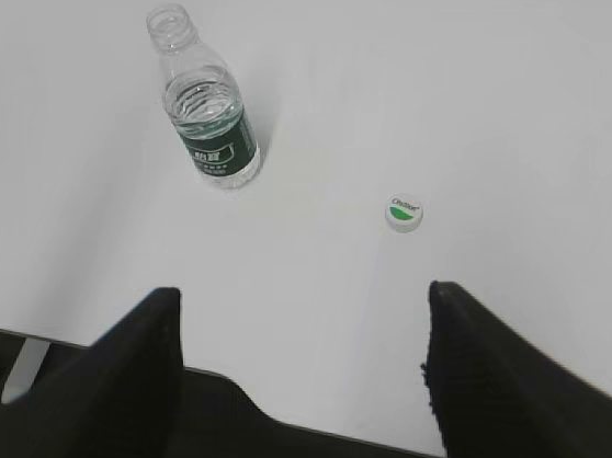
distance camera to the point at (116, 161) - 52 centimetres
depth of the point at (32, 439) - 7 centimetres
the point at (208, 283) depth from viewpoint - 45 centimetres
viewer distance to the point at (415, 302) - 42 centimetres
range the point at (116, 161) to the point at (94, 235) - 8 centimetres
